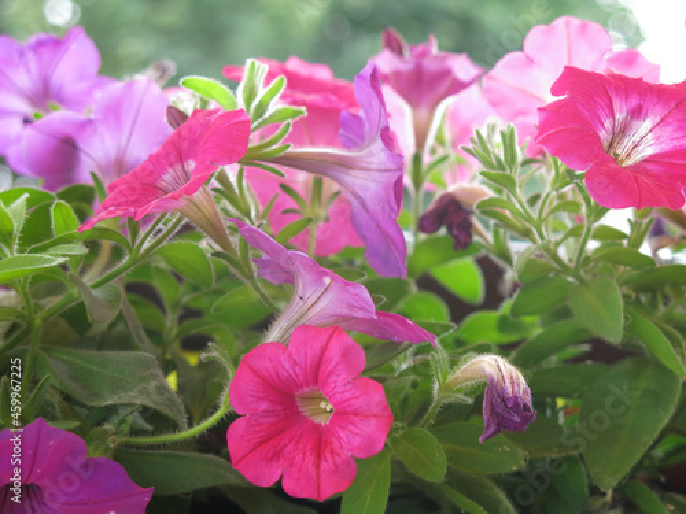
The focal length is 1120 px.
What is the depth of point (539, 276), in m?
0.42
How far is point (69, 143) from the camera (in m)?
0.42
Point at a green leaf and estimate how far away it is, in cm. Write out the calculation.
Position in the image: (111, 378)
Opposite edges: (37, 359), (180, 400)
Span in pixels = sqrt((180 - 37)^2 + (400 - 359)^2) = 149 px
Physical span: about 4.9 cm
Distance from the camera = focal length * physical span / span in pixels = 1120 * 4.9 / 149 = 36.8 cm
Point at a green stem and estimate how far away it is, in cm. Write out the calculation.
Position in the image: (185, 432)
Opposite edges: (120, 443), (229, 410)
Span in pixels = sqrt((229 - 120)^2 + (443 - 410)^2) = 114 px
Physical span: about 3.6 cm
Distance from the camera = focal length * physical span / span in pixels = 1120 * 3.6 / 114 = 35.4 cm
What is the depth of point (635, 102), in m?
0.36
